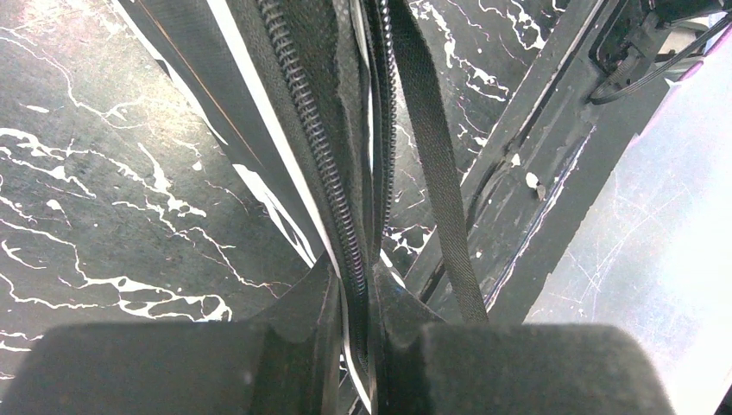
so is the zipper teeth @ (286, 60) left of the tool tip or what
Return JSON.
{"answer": true}
